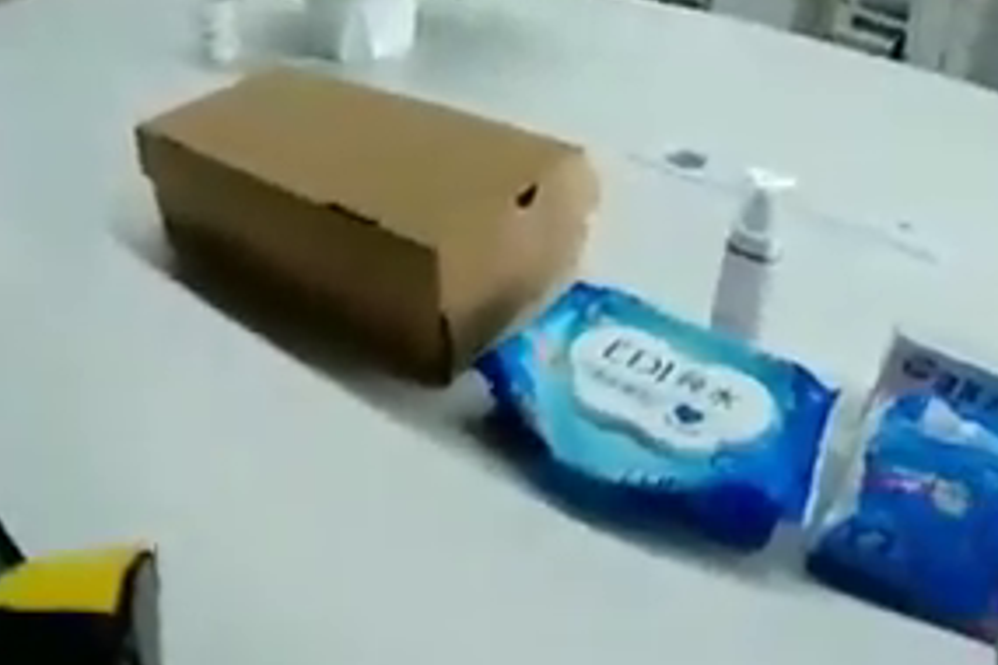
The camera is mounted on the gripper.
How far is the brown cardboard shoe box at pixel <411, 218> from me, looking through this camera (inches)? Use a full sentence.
The distance between the lens and the brown cardboard shoe box at pixel <411, 218> is 14.9 in.
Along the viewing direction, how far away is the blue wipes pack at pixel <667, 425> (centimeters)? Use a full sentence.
The camera is separated from the blue wipes pack at pixel <667, 425> by 34.2 cm.
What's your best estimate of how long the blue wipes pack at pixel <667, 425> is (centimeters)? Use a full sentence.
The estimate for the length of the blue wipes pack at pixel <667, 425> is 16.7 cm.
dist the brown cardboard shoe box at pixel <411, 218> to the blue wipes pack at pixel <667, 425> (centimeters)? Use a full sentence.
The brown cardboard shoe box at pixel <411, 218> and the blue wipes pack at pixel <667, 425> are 16.7 cm apart.
